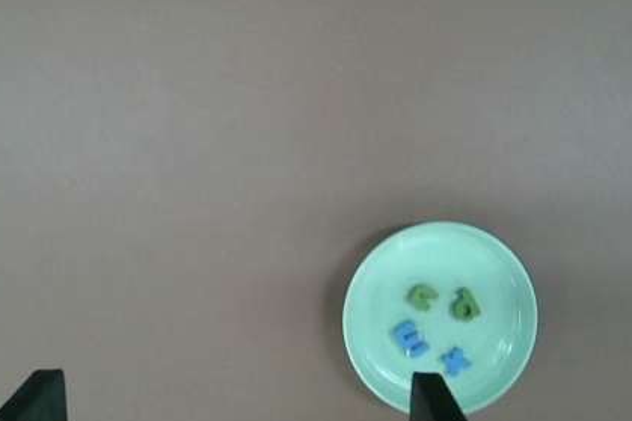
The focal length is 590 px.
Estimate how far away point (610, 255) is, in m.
0.62
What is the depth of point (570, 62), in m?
0.61
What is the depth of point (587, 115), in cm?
61.5
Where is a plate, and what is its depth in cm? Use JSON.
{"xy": [456, 260], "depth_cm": 61.0}
